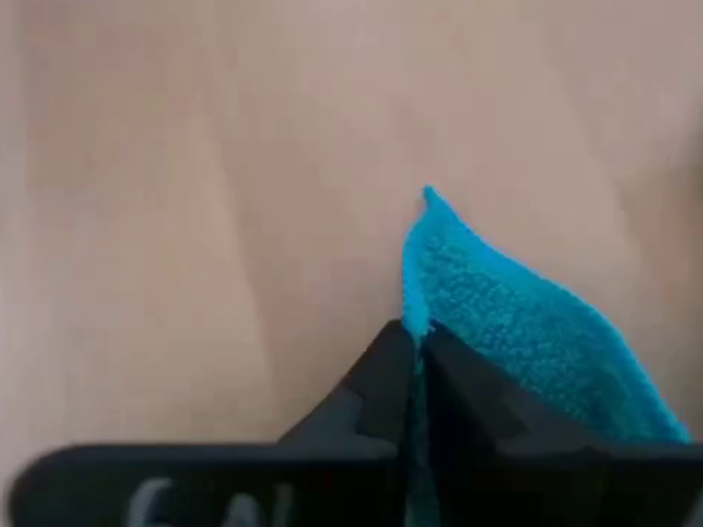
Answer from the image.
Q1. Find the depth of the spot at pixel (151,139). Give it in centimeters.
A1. approx. 11 cm

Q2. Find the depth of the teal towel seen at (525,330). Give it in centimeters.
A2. approx. 10 cm

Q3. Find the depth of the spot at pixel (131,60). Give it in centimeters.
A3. approx. 12 cm

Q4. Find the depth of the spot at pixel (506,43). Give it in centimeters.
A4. approx. 11 cm

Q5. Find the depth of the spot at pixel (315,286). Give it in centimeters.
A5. approx. 10 cm

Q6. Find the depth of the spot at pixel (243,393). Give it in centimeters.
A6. approx. 10 cm

